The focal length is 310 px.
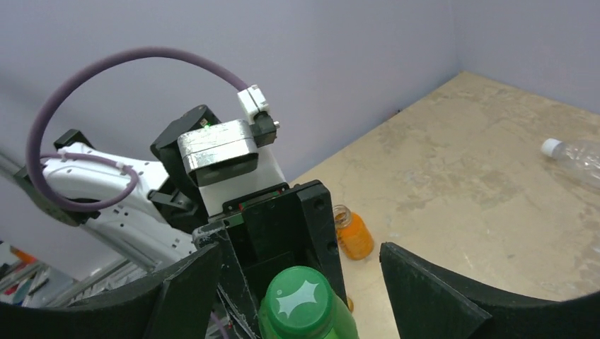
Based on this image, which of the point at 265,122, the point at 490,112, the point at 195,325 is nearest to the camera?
the point at 195,325

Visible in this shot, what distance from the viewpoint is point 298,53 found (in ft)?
2.338

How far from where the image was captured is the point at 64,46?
566 mm

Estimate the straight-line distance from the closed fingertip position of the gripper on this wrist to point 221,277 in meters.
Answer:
0.079

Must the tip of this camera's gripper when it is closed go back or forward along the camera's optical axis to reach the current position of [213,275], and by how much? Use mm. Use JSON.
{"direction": "back", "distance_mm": 19}

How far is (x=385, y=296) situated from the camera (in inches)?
20.50

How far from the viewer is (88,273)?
102.3 centimetres

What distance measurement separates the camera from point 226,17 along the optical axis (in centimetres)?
62.8

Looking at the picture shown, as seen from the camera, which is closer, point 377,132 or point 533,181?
point 533,181

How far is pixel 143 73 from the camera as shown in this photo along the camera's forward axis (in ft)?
2.070

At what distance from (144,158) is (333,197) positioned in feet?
1.501

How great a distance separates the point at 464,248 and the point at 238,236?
17.54 inches

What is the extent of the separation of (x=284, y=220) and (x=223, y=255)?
0.049 metres

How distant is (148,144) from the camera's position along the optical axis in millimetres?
706

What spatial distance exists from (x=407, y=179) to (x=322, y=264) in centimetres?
51.6

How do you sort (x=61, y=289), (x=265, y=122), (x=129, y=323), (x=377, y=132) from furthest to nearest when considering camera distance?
(x=61, y=289), (x=377, y=132), (x=265, y=122), (x=129, y=323)

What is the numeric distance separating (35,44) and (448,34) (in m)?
0.921

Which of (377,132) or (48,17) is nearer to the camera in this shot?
(48,17)

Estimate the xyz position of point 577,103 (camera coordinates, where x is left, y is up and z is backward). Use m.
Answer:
(-0.547, 0.140, -0.609)

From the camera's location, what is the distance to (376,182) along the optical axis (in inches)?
28.11

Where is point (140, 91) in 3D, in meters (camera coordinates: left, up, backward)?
(0.350, 0.174, -0.647)

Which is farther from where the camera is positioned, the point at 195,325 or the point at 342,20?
the point at 342,20

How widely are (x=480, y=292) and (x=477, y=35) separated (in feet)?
2.814

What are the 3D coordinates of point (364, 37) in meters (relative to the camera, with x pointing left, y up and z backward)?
(-0.142, 0.331, -0.742)

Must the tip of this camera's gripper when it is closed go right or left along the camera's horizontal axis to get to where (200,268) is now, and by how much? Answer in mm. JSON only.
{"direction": "left", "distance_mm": 36}

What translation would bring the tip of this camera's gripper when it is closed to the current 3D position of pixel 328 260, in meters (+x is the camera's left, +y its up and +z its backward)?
(-0.019, -0.025, -0.068)

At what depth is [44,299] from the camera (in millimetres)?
1074
